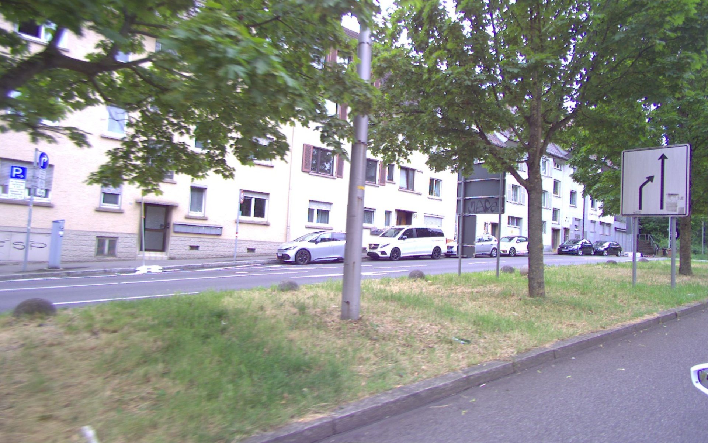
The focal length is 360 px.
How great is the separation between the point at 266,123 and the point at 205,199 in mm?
15156

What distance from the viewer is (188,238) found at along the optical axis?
17.1 meters

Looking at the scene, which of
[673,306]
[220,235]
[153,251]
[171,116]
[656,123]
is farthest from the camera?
[220,235]

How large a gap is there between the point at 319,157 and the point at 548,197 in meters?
23.9

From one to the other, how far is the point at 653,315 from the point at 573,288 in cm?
246

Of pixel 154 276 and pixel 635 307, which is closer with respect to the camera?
pixel 635 307

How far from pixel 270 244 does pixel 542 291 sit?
1459cm

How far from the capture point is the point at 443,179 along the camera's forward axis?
28.1 m

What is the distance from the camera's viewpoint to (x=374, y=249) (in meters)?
19.7

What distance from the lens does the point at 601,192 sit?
498 inches

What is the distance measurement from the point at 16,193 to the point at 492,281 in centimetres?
1515

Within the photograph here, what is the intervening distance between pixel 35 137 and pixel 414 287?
6.86 m

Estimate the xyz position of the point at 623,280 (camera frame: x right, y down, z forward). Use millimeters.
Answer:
(7127, 1441, 9699)

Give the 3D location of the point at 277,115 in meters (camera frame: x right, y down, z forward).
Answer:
(-0.64, -0.84, 2.93)

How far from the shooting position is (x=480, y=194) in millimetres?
10872

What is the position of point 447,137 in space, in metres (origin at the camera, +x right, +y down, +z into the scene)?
(1.79, -1.65, 7.16)

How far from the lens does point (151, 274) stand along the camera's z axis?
11.7 metres

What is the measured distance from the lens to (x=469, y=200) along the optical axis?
1123cm

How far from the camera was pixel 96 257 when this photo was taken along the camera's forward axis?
1512 centimetres

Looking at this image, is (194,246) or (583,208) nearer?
(194,246)

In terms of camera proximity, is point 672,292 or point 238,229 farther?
point 238,229

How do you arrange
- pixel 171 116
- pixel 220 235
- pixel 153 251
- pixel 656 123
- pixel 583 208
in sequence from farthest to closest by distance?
pixel 583 208 → pixel 220 235 → pixel 153 251 → pixel 656 123 → pixel 171 116

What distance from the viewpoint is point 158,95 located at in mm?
2440
